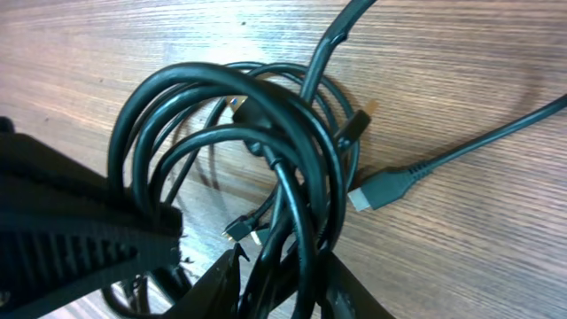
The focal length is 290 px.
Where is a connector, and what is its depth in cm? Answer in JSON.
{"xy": [384, 187], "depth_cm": 17.9}
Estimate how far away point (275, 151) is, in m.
0.098
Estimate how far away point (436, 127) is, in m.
0.171
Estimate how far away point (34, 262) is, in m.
0.103
